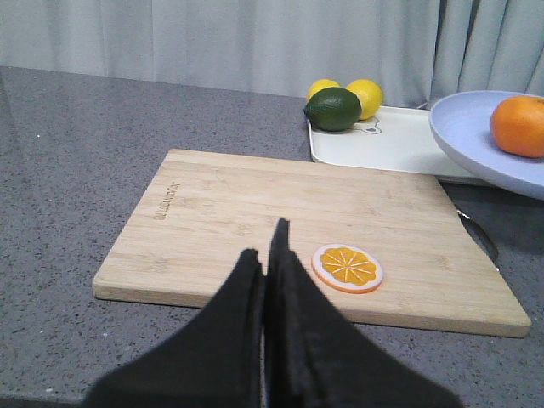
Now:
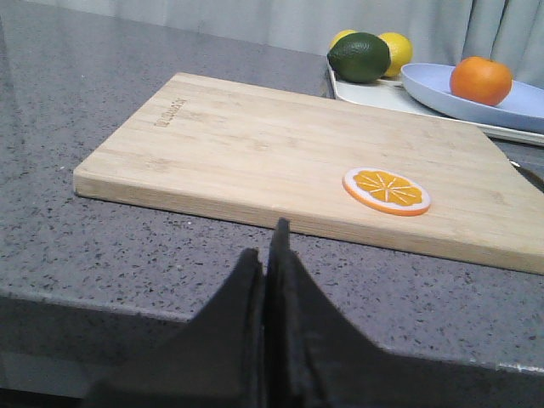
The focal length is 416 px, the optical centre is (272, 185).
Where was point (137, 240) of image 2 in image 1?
[147, 338]
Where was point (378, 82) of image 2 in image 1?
[353, 127]
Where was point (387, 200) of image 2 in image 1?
[346, 280]
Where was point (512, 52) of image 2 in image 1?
[476, 83]
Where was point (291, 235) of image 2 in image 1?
hidden
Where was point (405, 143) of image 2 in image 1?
[368, 208]
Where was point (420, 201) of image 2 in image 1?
[374, 277]
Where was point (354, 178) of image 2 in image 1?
[321, 258]
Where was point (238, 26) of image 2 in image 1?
[223, 78]
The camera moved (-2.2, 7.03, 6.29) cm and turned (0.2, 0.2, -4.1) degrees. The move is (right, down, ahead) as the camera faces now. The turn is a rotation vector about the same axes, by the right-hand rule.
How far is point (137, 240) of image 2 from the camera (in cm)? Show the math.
Same point in image 1: (147, 338)
Lens distortion: small
Corrected for the turn = (147, 338) rotated by (-0.2, -0.2, 4.1) degrees = (135, 330)
Disparity in y = 330 - 240 = 90 px
Pixels from centre = 330 - 185 = 145 px
Depth = (focal length * move down - pixels from centre * move ahead) / disparity = (416 * 7.03 - 145 * 6.29) / 90 = (2924.48 - 912.05) / 90 = 2012.43 / 90 = 22.4 cm
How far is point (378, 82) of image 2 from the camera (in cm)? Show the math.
Same point in image 1: (353, 127)
Lens distortion: small
Corrected for the turn = (353, 127) rotated by (-0.2, -0.2, 4.1) degrees = (355, 134)
Disparity in y = 134 - 82 = 52 px
Pixels from centre = 134 - 185 = -51 px
Depth = (focal length * move down - pixels from centre * move ahead) / disparity = (416 * 7.03 - (-51) * 6.29) / 52 = (2924.48 - (-320.79)) / 52 = 3245.27 / 52 = 62.4 cm
